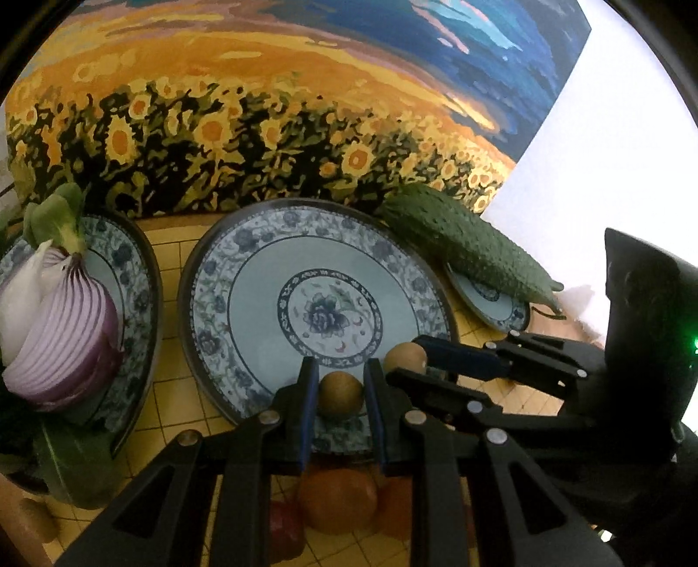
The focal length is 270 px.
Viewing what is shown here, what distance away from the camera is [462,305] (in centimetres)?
22.4

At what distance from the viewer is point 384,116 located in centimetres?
16.2

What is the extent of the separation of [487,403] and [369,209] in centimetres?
19.3

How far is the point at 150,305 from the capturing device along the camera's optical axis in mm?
109

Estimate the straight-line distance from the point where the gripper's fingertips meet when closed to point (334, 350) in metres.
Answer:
0.02

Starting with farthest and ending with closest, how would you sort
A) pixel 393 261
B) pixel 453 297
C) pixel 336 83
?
1. pixel 453 297
2. pixel 393 261
3. pixel 336 83

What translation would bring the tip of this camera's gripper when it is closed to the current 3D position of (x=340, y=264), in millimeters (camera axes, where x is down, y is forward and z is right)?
(-58, 55, 2)

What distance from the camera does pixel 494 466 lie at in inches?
2.05

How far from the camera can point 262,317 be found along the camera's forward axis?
0.465 feet

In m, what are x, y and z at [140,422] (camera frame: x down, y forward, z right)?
(0.059, 0.091, -0.094)

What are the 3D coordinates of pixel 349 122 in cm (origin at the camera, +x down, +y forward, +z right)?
(-12.3, 15.9, 0.9)

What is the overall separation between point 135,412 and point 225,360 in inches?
2.03

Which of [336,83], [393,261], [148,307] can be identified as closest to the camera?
[148,307]

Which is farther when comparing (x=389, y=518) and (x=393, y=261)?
(x=393, y=261)

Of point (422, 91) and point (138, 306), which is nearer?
point (138, 306)

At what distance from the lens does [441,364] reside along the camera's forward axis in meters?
0.14

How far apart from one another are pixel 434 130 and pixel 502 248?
12.3cm

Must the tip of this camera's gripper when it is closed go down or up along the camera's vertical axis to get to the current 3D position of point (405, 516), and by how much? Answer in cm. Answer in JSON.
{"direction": "down", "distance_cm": 6.5}

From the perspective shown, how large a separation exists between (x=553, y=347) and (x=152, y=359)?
0.22 m

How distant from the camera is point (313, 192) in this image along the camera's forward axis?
20.1 centimetres

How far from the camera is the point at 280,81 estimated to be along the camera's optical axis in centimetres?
11.9

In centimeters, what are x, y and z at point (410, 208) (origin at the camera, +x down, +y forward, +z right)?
(-6.4, 18.1, 5.3)

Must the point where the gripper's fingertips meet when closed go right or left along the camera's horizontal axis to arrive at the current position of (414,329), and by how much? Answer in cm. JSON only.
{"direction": "right", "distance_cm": 5.3}

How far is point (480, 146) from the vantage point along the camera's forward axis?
0.21 m

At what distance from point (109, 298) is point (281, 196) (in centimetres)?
14.8

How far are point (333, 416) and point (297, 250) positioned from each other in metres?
0.11
